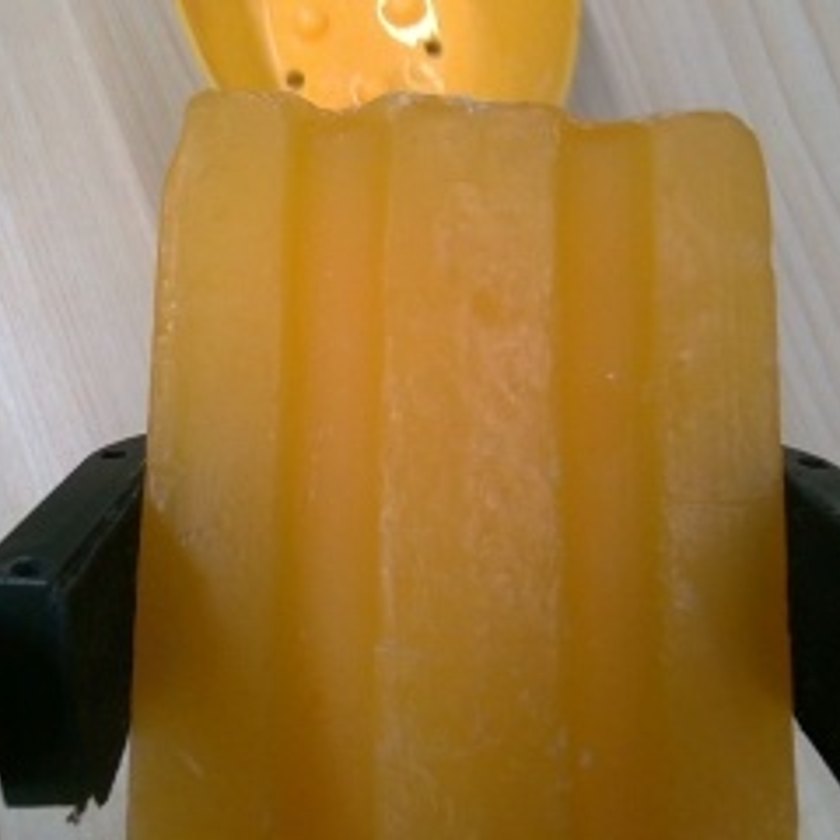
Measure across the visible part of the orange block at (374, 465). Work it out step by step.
Actual size ≈ 6.4 cm
Edge pixels: (148, 465), (782, 465)
Apparent size = 782 - 148 = 634 px
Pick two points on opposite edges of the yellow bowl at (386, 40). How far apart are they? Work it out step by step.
Actual size ≈ 9.1 cm
Edge pixels: (201, 54), (572, 54)
Apparent size = 572 - 201 = 371 px
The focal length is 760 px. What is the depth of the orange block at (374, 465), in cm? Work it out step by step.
Distance = focal length × actual size / apparent size = 760 × 6.4 / 634 = 7.7 cm
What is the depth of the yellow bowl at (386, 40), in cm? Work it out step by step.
Distance = focal length × actual size / apparent size = 760 × 9.1 / 371 = 18.6 cm
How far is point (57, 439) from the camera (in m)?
0.181
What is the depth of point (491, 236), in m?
0.078
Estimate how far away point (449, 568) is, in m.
0.074
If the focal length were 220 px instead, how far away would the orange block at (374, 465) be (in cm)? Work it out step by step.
Distance = focal length × actual size / apparent size = 220 × 6.4 / 634 = 2.2 cm
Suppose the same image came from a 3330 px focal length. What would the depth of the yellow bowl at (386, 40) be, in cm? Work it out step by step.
Distance = focal length × actual size / apparent size = 3330 × 9.1 / 371 = 81.7 cm
